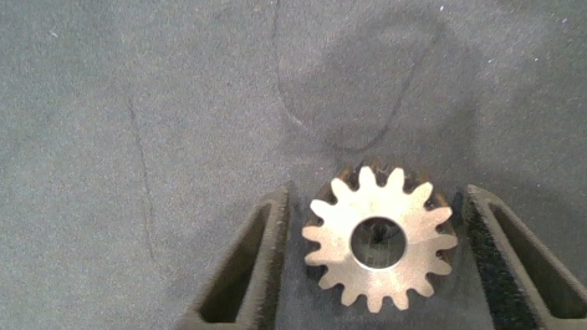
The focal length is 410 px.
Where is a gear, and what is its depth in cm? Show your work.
Pixel: (381, 239)
Edge pixels: (373, 171), (385, 296)
Size in the image = √((385 − 373)² + (296 − 171)²) = 126 px
Actual size ≈ 3.7 cm
Distance = focal length × actual size / size in the image = 410 × 3.7 / 126 = 12.0 cm
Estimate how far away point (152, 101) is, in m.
0.131
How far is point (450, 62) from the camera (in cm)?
11.7
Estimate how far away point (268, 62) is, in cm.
12.3
